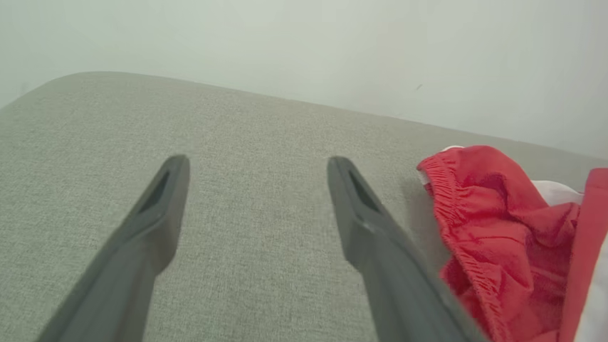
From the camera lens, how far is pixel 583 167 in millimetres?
488

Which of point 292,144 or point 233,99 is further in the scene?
point 233,99

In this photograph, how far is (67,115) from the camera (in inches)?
12.87

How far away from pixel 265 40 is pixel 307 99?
140mm

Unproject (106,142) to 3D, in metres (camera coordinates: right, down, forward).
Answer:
(-0.183, -0.025, 0.298)

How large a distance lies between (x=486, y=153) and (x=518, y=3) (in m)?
0.445

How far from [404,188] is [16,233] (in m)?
0.308

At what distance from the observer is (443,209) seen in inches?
10.69

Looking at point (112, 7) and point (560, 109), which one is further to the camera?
point (560, 109)

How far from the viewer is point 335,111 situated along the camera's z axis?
17.96 inches

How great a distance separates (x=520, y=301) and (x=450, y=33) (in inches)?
19.90

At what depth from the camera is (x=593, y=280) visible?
228mm

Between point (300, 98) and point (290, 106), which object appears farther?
point (300, 98)

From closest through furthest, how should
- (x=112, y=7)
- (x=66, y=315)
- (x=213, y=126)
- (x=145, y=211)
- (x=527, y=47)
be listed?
(x=66, y=315), (x=145, y=211), (x=213, y=126), (x=112, y=7), (x=527, y=47)

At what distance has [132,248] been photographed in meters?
0.070

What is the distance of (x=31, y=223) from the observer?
8.43 inches

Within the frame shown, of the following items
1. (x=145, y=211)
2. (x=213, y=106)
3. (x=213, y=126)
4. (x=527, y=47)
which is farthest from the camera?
(x=527, y=47)

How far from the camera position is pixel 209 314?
0.661 ft

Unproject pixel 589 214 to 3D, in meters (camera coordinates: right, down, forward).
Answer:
(0.184, 0.027, 0.254)

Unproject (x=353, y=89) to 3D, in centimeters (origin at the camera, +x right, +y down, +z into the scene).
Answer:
(9.1, -15.3, 65.8)

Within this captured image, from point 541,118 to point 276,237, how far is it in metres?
0.674

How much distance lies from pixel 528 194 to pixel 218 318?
0.243 metres

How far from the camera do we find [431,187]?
0.969ft
